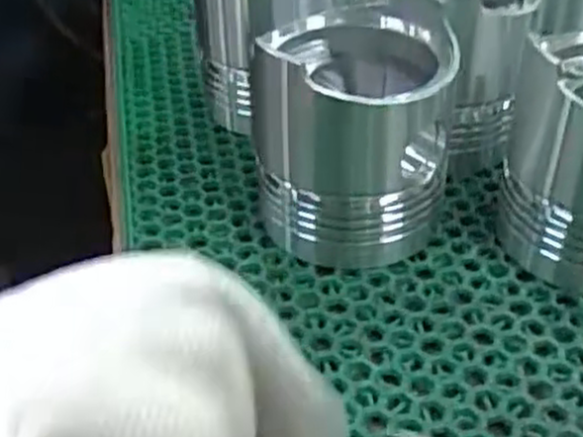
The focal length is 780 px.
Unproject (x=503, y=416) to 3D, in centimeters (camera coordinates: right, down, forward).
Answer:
(7.5, 7.1, 27.4)

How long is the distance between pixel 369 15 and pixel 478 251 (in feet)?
0.380

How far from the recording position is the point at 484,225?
1.173ft

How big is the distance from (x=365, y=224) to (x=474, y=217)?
6.8cm

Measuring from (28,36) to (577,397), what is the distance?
493mm

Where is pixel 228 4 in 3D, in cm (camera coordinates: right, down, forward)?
(-3.3, -11.1, 40.9)

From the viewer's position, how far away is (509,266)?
0.334 meters

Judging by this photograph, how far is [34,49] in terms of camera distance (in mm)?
623

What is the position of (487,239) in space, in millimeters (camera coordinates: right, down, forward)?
(89, 10, 350)

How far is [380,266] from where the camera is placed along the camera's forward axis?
337 mm

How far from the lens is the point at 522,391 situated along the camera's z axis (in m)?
0.283

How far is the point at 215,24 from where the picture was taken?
17.22 inches

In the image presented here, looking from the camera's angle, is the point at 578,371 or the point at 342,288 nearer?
the point at 578,371

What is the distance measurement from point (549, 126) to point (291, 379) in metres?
0.200

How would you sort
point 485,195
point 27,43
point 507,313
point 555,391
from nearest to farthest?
point 555,391 → point 507,313 → point 485,195 → point 27,43

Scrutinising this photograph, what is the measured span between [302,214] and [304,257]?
19 mm

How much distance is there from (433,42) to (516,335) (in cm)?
12.6

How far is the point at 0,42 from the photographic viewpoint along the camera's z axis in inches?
24.14

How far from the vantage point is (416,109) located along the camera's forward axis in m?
0.292

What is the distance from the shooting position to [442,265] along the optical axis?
0.340 m

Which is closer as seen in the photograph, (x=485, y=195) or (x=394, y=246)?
(x=394, y=246)

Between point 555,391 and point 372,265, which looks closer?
point 555,391

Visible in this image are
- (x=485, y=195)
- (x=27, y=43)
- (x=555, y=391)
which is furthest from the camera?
(x=27, y=43)
